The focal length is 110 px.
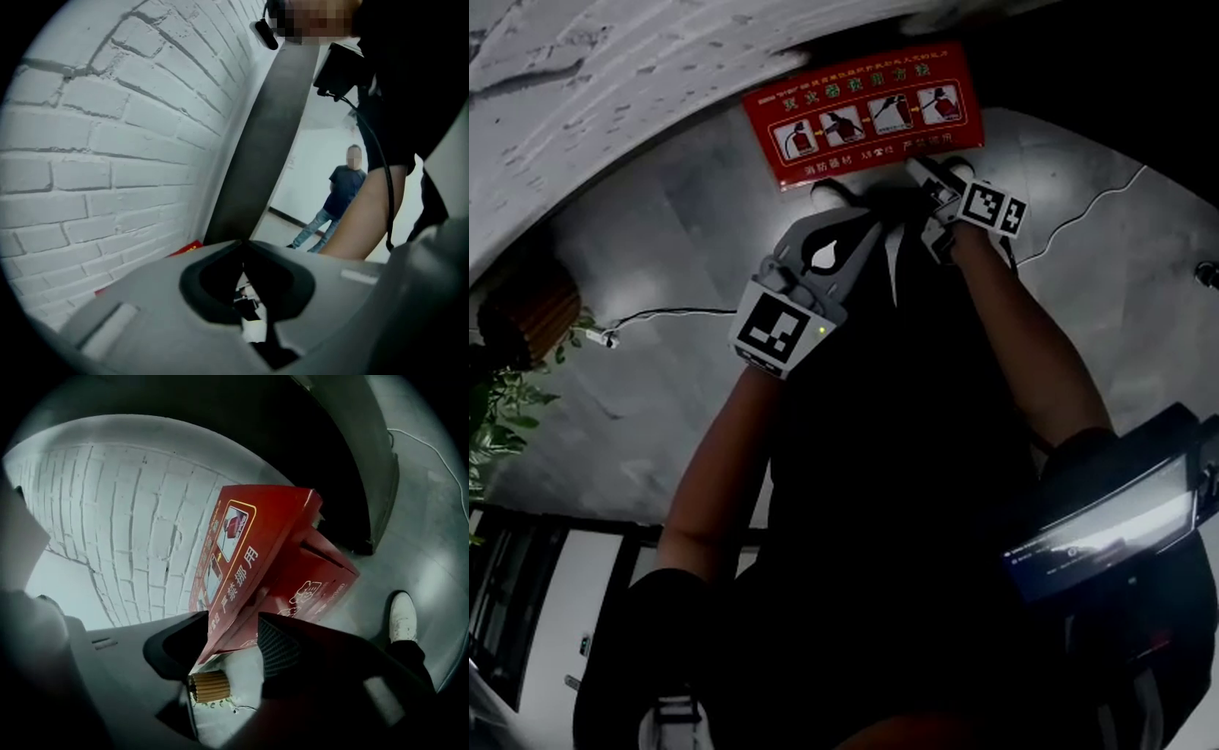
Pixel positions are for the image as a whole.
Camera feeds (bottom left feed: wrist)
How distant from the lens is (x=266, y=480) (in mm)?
260

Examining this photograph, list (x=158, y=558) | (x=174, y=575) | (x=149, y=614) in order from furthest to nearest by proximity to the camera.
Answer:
(x=149, y=614) → (x=174, y=575) → (x=158, y=558)

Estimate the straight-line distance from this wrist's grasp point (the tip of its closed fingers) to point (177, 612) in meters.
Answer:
0.482

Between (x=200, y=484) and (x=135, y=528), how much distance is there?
8.38 inches

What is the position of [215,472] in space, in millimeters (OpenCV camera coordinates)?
(-48, -208, 220)

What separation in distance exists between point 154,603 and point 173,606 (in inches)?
3.31

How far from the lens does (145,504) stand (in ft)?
0.696

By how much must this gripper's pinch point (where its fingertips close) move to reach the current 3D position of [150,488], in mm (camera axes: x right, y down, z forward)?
(-193, -223, 90)

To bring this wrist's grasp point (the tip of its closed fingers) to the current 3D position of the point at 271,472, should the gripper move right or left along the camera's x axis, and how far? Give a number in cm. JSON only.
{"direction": "right", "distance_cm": 10.6}

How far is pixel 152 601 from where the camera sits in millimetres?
388

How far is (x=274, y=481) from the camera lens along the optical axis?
265 mm

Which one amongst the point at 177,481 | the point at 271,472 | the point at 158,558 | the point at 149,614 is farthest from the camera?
the point at 149,614

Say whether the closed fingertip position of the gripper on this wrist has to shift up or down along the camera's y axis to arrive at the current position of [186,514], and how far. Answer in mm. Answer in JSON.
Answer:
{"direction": "up", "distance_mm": 169}

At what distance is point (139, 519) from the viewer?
0.227 m

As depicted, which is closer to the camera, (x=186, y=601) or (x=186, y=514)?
(x=186, y=514)

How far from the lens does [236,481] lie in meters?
0.245

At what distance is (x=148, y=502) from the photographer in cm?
21.1

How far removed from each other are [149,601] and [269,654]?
50.3 centimetres

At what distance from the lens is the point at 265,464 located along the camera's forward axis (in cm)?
23.2

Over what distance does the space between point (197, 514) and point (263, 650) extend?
295 millimetres

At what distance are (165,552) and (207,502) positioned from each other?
19.0 cm

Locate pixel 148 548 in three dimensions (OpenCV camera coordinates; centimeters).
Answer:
(-25.5, -3.6, 27.6)

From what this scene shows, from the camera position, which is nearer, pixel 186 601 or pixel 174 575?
pixel 174 575

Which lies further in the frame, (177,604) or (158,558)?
(177,604)

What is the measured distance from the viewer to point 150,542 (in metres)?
0.269

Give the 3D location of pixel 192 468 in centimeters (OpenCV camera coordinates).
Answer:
(-9.7, -20.9, 20.0)

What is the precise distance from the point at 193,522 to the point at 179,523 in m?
0.035
